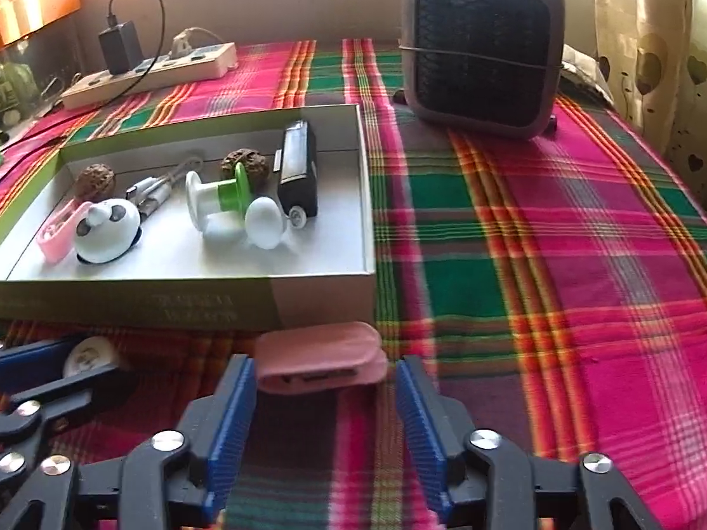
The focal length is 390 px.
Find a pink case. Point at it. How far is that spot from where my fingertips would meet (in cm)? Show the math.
Where the fingertips would meet: pixel (324, 375), depth ≈ 12.9 cm
Pink case: pixel (322, 359), depth ≈ 13.1 cm
Forward = object depth − fingertip depth = 13.1 − 12.9 = 0.2 cm
Right of the fingertips ≈ -0.1 cm
Down from the fingertips ≈ -0.5 cm
Total distance = √(forward² + right² + down²) = √(0.2² + (-0.1)² + (-0.5)²) = 0.5 cm
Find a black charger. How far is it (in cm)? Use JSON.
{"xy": [148, 70], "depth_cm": 40.2}
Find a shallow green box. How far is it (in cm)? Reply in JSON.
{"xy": [325, 305], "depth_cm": 14.8}
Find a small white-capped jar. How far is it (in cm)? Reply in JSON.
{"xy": [89, 357], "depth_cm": 14.1}
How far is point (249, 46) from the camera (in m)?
0.503
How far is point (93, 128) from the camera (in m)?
0.365
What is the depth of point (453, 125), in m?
0.269
